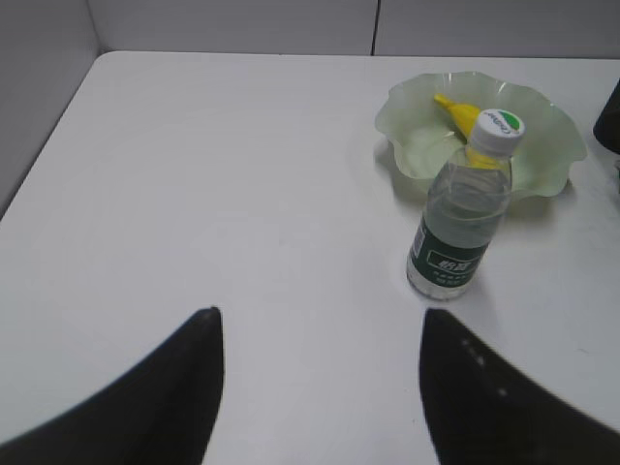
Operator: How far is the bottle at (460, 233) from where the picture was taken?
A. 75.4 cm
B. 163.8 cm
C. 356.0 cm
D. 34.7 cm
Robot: D
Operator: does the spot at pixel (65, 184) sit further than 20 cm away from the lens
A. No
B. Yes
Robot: B
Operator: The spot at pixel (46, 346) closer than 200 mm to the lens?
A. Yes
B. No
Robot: B
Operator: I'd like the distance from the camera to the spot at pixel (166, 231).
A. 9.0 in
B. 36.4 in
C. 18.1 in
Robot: C
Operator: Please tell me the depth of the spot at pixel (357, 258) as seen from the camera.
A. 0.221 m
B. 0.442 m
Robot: B
